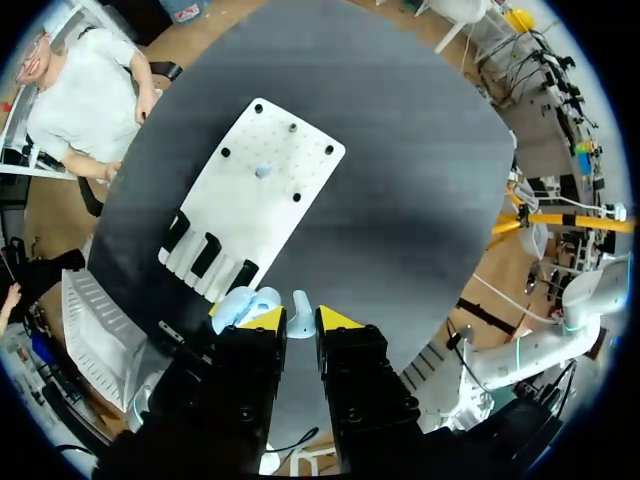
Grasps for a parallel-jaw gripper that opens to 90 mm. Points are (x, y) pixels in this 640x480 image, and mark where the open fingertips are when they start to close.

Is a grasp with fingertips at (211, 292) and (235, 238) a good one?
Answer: No

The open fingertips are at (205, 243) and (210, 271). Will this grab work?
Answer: No

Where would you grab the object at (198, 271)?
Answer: [[198, 245], [222, 263]]

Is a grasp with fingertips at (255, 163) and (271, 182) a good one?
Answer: Yes

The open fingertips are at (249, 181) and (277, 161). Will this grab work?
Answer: Yes

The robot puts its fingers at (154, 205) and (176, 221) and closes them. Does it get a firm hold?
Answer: No

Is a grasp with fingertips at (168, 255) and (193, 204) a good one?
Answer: Yes

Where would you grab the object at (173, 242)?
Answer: [[169, 222], [189, 238]]

